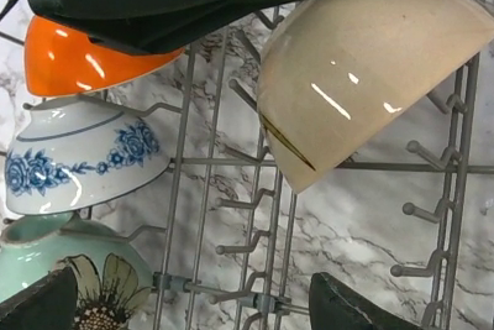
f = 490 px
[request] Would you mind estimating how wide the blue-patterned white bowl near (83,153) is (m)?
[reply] 0.099 metres
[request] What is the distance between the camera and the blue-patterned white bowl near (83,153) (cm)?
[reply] 29.5 centimetres
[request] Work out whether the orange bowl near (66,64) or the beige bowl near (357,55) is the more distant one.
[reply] The orange bowl
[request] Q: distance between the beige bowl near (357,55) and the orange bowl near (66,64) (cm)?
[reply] 19.1 centimetres
